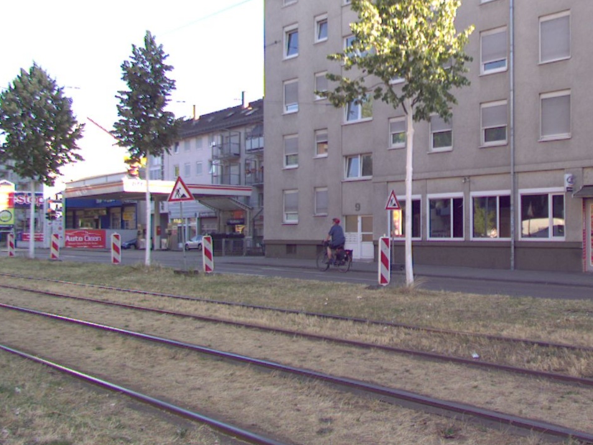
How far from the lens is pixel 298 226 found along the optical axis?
30811 mm

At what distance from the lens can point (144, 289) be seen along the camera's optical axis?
54.7 feet

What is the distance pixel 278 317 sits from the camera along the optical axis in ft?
35.4

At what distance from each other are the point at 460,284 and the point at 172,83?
10961 mm

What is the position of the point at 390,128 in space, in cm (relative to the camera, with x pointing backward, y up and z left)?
(-2645, 393, -408)

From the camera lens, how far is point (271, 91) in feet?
107

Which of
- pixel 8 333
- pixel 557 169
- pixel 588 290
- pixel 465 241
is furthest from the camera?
pixel 465 241

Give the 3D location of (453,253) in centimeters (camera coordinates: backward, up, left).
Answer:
(-2380, -119, -621)

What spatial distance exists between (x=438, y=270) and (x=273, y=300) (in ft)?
38.1

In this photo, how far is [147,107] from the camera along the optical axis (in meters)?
21.0

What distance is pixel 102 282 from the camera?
19.2m

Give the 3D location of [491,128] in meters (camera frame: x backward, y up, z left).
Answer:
(-22.60, 3.46, -7.35)

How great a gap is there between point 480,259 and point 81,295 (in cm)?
1411

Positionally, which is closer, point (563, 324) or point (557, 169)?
point (563, 324)

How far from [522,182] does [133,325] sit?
15973mm

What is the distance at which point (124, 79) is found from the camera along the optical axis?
67.0ft

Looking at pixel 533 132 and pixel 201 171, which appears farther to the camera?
pixel 201 171

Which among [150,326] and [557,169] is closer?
[150,326]

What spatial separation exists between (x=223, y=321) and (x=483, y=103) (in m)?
16.2

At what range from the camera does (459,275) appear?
68.0 feet

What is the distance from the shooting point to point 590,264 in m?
19.7

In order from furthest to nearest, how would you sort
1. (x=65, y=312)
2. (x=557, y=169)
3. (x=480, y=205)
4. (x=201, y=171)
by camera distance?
(x=201, y=171), (x=480, y=205), (x=557, y=169), (x=65, y=312)

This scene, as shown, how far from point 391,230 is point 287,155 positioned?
7.81 metres
